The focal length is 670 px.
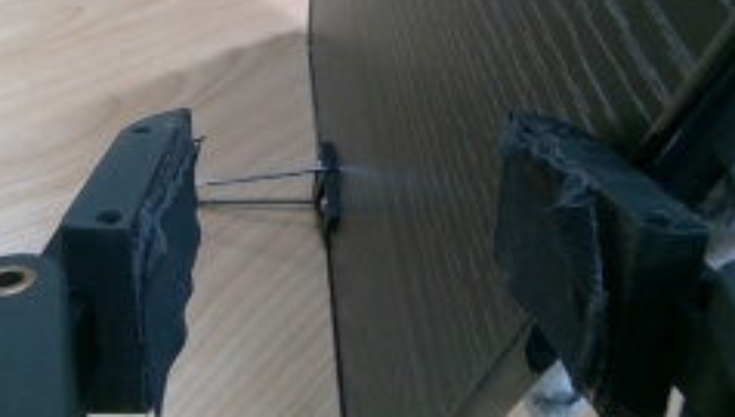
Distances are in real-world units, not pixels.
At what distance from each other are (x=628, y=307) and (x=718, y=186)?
24 mm

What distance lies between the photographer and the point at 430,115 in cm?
18.8

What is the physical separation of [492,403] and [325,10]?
269mm

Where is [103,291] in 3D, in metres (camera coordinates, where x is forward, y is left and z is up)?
(0.075, 0.030, -0.010)

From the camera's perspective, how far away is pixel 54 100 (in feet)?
0.97

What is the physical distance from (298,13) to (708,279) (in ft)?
1.28

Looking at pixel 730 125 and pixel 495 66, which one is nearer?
pixel 730 125

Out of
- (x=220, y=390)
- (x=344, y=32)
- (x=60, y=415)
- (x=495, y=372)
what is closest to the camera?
(x=60, y=415)

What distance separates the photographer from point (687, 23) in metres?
0.08

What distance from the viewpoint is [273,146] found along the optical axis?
0.35 m

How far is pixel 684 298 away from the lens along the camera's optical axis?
7.7 centimetres

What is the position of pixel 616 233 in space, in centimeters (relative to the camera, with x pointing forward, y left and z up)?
(7.7, -2.6, -0.2)

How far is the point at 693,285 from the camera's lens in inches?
3.00

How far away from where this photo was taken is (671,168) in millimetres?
82

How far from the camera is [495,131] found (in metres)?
0.14

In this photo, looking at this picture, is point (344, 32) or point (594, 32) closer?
point (594, 32)

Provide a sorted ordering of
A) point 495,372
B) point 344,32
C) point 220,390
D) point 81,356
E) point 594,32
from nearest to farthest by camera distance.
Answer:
1. point 81,356
2. point 594,32
3. point 495,372
4. point 220,390
5. point 344,32

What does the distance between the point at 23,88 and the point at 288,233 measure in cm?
14.2

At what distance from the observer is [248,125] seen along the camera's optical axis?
1.148 feet

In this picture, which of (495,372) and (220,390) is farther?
(220,390)

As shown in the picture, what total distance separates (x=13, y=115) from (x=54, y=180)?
39mm

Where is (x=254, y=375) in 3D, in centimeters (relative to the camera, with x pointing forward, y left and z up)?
(27.1, 4.6, -6.6)

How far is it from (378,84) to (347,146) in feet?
0.17
